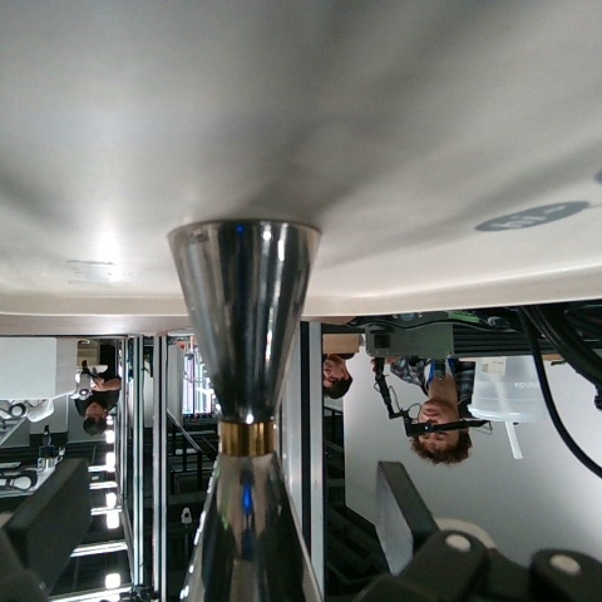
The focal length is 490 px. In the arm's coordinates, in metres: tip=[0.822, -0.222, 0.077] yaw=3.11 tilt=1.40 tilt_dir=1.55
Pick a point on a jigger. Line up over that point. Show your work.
Jigger: pixel (245, 315)
Where the gripper would land: (226, 265)
Offset right in the image ≈ 0.008 m
Offset up in the image ≈ 0.054 m, after correcting for the viewing angle (in raw pixels, the point is below the landing spot)
Image right, in the arm's axes = (cos(yaw), sin(yaw)) = (cos(3.11), sin(3.11)) = (-1.000, 0.032)
Image up, in the arm's axes = (-sin(yaw), cos(yaw)) = (-0.032, -1.000)
Move = offset right × image right + offset up × image up = 0.008 × (-1.000, 0.032) + 0.054 × (-0.032, -1.000) = (-0.010, -0.054) m
New position = tip + move = (0.822, -0.222) + (-0.010, -0.054) = (0.812, -0.276) m
Length of the move = √((-0.010)² + (-0.054)²) = 0.055 m
Already lined up (within 0.02 m)? 0.055 ≥ 0.02, so no
